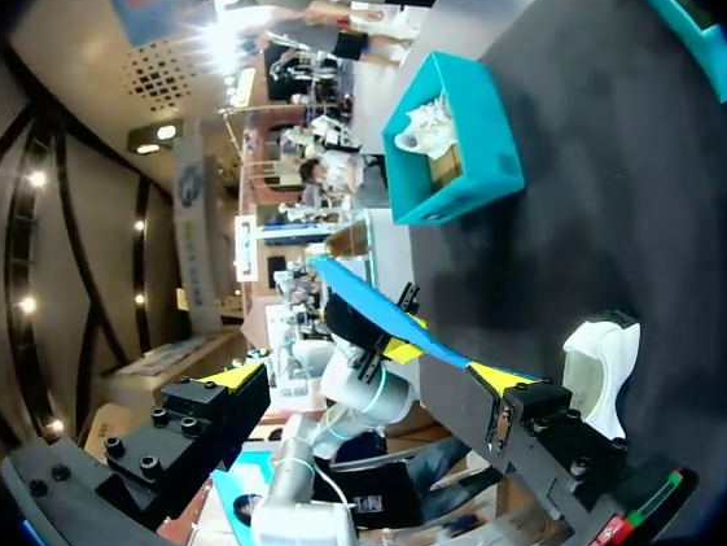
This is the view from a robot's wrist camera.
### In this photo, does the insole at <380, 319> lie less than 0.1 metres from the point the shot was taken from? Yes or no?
no

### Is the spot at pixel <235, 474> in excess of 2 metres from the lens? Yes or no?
no

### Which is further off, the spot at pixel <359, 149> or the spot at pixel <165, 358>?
spot at pixel <165, 358>

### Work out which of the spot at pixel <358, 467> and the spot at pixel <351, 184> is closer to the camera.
spot at pixel <358, 467>

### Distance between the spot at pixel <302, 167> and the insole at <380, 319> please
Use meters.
2.7

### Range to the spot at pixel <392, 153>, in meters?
0.7

